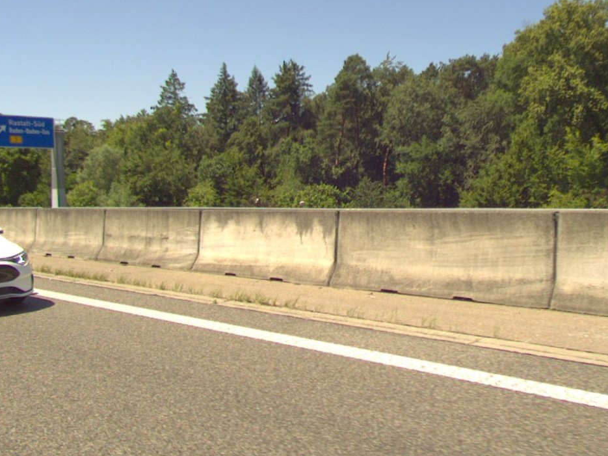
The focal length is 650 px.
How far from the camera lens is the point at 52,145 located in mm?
59736

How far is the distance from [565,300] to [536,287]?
45cm

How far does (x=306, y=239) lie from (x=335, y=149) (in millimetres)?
63827

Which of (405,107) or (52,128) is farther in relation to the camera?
(405,107)

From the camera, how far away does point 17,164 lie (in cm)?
7329

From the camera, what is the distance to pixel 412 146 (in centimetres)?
6989

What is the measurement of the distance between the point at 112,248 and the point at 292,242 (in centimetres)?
561

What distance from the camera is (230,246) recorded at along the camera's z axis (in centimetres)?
1192

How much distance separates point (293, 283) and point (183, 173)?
52.6 m

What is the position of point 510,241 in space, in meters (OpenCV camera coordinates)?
(2.64, 0.16, 8.17)

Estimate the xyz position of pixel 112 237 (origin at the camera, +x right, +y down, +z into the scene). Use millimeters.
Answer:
(-4256, 201, 14684)

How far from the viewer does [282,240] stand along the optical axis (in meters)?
11.0

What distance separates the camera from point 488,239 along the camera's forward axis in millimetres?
8385

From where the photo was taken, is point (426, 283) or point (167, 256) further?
point (167, 256)

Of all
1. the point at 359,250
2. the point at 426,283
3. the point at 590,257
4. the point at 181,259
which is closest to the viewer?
the point at 590,257

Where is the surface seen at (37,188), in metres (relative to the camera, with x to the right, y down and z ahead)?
(-27.35, -4.02, 67.72)

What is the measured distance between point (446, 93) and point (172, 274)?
64683 mm

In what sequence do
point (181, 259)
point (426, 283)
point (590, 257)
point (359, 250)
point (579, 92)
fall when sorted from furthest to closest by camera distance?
point (579, 92) > point (181, 259) > point (359, 250) > point (426, 283) > point (590, 257)

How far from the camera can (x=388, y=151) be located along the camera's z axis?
7705cm

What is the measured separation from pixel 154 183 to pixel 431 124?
109ft

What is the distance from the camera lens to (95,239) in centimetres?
1523

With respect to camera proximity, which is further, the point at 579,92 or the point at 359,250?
the point at 579,92

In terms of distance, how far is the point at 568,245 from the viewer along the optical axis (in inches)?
302
